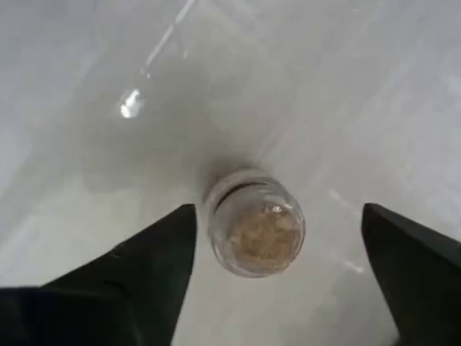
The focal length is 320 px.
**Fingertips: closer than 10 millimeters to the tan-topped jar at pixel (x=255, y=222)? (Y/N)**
N.

